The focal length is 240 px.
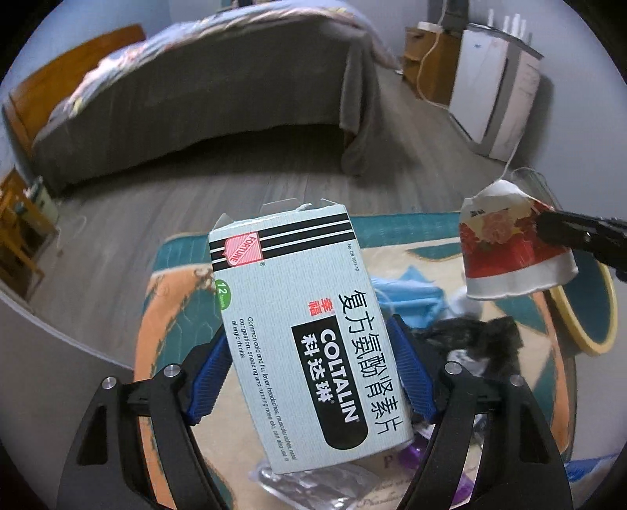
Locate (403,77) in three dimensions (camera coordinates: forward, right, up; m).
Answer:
(1.369, 0.680, 1.390)

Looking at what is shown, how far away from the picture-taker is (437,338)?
0.537ft

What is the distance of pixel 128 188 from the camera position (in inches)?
30.10

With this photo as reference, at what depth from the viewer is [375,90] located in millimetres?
527

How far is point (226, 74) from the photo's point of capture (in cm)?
50.6

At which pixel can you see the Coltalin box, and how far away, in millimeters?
[302, 334], 98 millimeters

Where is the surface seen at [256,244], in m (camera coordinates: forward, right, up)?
(0.109, -0.026, 0.007)

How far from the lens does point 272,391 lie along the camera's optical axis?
0.297 ft

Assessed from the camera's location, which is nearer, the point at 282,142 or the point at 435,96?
the point at 282,142

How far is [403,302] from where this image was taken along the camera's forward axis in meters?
0.207

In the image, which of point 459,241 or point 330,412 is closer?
point 330,412

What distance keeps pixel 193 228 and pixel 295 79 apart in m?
0.497

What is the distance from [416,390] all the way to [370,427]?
3.0 cm

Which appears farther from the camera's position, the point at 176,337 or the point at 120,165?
the point at 120,165

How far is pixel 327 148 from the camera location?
79.2 centimetres

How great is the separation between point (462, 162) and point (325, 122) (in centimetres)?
57.2

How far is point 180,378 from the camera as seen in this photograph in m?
0.068
